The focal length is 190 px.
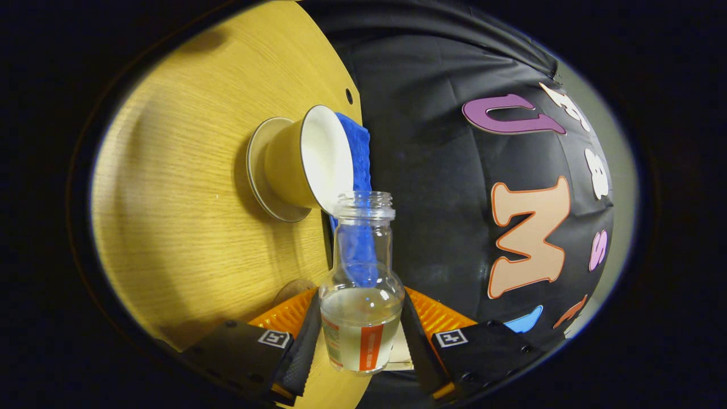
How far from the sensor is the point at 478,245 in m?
0.44

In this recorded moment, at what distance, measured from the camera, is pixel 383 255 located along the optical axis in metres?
0.12

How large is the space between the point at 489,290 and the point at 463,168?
434 millimetres

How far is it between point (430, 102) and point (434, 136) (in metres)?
0.15

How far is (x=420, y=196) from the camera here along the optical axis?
0.52 m

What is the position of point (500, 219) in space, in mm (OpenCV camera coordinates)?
(392, 34, 416)

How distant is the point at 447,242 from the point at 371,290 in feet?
1.44

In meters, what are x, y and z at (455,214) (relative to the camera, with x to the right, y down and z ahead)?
(0.261, 0.017, 0.476)

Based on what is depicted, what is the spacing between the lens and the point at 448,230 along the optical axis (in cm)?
47.8

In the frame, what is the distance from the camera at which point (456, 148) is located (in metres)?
0.48

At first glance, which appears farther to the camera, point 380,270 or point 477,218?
point 477,218

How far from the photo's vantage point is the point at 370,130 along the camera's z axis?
21.93 inches

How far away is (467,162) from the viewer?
47.2 cm

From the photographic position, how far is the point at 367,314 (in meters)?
0.10

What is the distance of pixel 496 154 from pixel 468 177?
145 mm

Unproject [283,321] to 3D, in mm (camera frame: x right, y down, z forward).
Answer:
(-49, 76, 81)

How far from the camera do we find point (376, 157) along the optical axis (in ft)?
1.88

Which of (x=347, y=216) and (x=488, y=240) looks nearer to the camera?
(x=347, y=216)

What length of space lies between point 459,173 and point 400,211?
0.23 metres

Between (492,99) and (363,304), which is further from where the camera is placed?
(492,99)

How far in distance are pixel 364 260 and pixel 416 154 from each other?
499 mm
